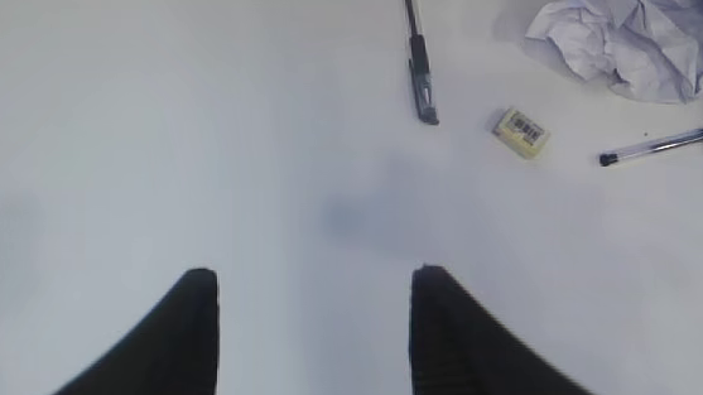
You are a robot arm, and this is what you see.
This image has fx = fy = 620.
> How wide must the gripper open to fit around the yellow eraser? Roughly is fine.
1 in.
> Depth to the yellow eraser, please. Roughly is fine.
17 in.
